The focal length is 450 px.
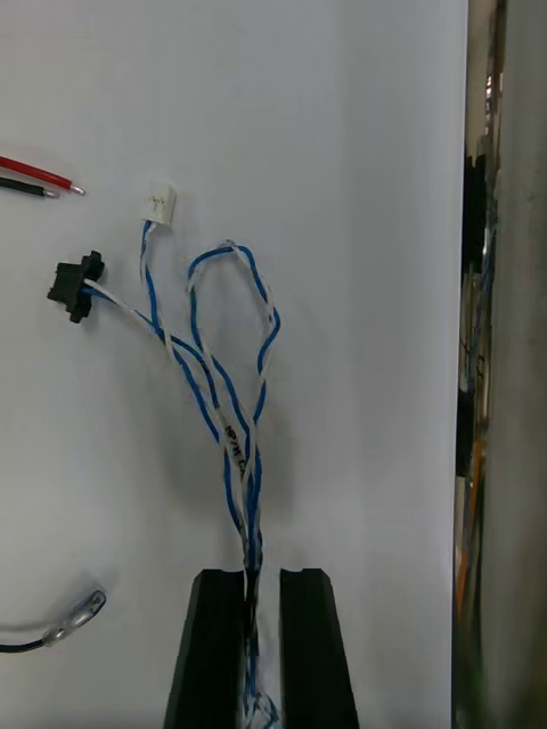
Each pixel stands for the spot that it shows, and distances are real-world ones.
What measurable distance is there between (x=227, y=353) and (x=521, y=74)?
80 mm

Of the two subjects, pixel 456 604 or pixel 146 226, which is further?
pixel 456 604

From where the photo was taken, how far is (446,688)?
135 millimetres

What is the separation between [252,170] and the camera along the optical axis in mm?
94

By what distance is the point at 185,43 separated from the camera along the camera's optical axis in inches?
3.45

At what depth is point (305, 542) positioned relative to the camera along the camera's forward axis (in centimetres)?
12.2

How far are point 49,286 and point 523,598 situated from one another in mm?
134

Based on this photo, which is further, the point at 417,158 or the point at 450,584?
the point at 450,584

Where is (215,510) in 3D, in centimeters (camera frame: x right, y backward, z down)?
(-1.3, -11.9, 3.9)

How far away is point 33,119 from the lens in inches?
3.63

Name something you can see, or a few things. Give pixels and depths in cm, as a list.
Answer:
- tray wall (503, 343): 9.7 cm

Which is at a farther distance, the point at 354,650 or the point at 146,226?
the point at 354,650

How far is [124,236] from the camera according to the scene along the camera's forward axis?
0.324ft

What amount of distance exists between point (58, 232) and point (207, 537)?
0.085 metres

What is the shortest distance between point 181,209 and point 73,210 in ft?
0.078

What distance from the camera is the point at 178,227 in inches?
3.86

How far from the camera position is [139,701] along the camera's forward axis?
0.141 m

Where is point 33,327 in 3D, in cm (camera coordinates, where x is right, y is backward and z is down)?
(-5.4, -10.5, -0.9)
